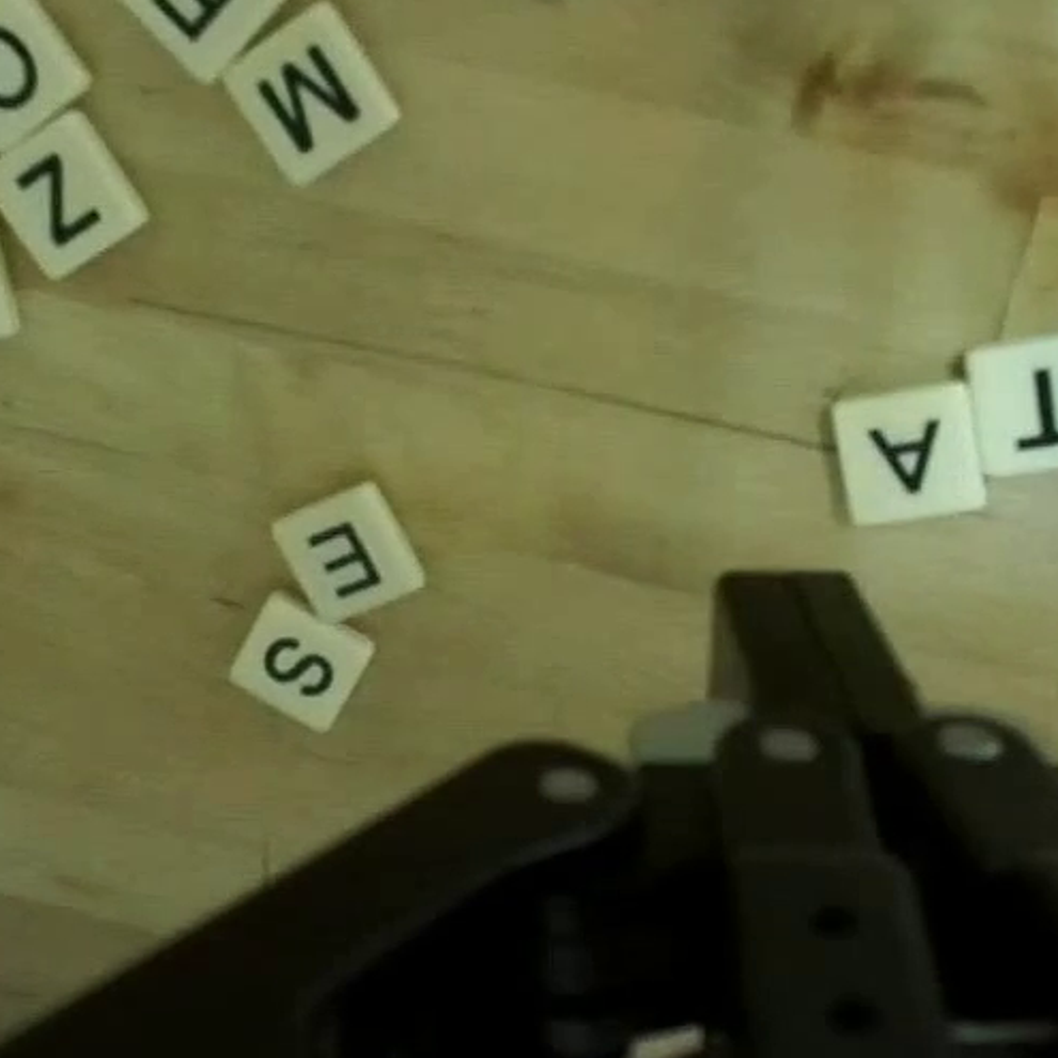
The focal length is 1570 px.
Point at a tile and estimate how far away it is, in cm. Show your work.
Location: (911, 454)
Opposite edges: (836, 465), (976, 444)
Size in pixels = sqrt((976 - 836)^2 + (465 - 444)^2) = 142 px
True size: about 1.9 cm
Depth = focal length * true size / size in pixels = 1570 * 1.9 / 142 = 21.0 cm
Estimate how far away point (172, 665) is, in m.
0.264
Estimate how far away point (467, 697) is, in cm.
25.6
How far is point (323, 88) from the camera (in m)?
0.216
